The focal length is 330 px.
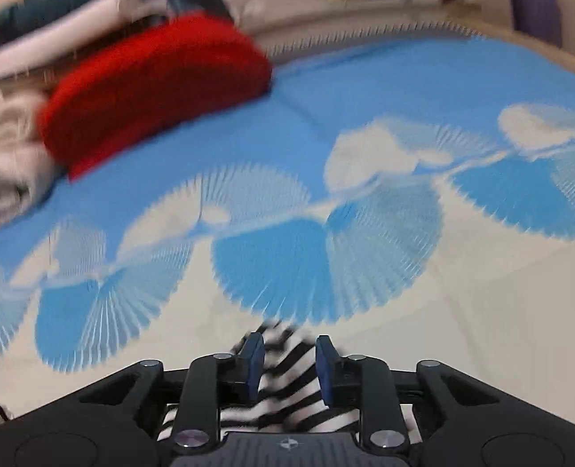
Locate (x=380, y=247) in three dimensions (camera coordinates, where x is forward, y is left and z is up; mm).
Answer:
(311, -89, -13)

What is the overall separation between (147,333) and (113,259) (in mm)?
163

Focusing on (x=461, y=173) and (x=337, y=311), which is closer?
(x=337, y=311)

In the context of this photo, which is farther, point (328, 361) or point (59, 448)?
point (328, 361)

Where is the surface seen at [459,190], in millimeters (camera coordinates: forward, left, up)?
(341, -194, 52)

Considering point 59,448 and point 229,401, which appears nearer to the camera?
point 59,448

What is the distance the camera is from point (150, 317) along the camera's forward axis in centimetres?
32.2

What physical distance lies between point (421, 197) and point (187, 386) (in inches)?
13.13

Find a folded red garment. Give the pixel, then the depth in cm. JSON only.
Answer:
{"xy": [151, 86], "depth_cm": 63.3}

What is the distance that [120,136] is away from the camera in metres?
0.704

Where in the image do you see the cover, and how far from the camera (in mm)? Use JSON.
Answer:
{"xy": [471, 277], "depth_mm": 257}

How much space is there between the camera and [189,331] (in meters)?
0.295

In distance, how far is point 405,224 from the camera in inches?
12.81

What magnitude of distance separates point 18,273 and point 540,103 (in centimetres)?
103.2

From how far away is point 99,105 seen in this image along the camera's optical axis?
0.624 meters

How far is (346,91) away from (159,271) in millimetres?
505

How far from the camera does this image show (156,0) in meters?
0.667

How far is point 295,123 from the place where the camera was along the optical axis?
0.572 m

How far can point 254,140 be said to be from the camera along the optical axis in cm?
56.4
